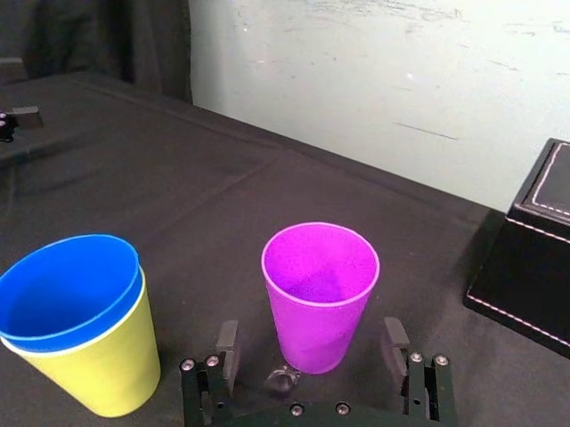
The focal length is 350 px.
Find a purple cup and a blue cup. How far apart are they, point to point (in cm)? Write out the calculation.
Purple cup: at (319, 266), depth ~ 23.0 cm
Blue cup: at (68, 291), depth ~ 19.2 cm
Offset across the image ~ 14.2 cm
Depth offset = 23.0 - 19.2 = 3.8 cm
Distance = sqrt(offset across the image**2 + depth offset**2) = sqrt(14.2**2 + 3.8**2) = 14.7 cm
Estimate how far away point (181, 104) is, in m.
0.600
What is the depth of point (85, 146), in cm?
47.2
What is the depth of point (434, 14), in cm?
53.9
